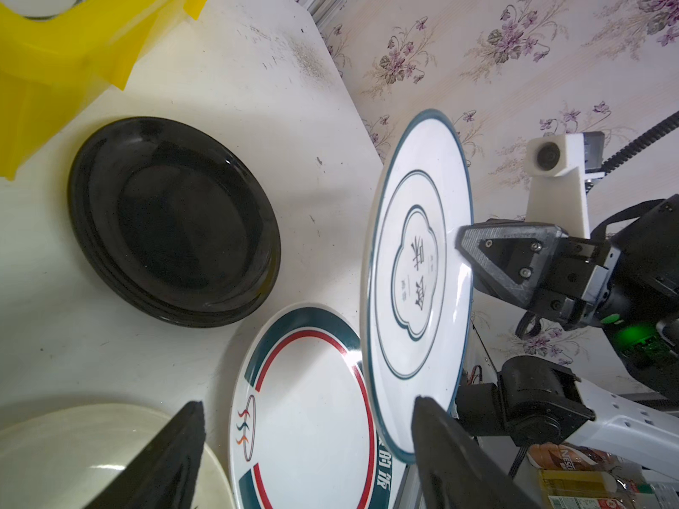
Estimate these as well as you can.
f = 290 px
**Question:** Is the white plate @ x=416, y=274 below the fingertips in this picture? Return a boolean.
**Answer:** false

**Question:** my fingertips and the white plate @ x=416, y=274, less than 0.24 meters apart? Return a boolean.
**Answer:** true

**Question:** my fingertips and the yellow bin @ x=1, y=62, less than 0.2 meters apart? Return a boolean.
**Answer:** true

